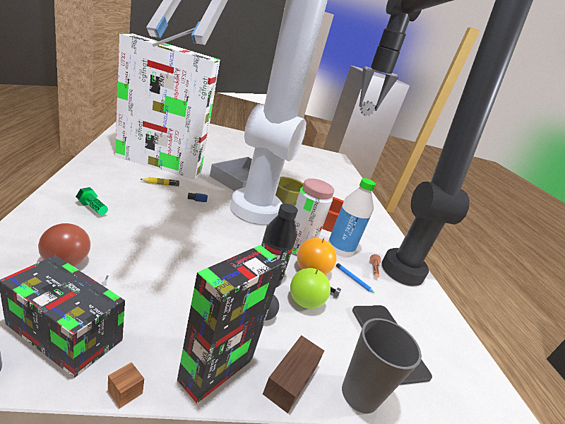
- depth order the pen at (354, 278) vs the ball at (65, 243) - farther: the pen
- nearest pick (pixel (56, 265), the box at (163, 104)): pixel (56, 265)
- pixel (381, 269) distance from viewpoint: 29.7 in
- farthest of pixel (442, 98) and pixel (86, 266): pixel (442, 98)
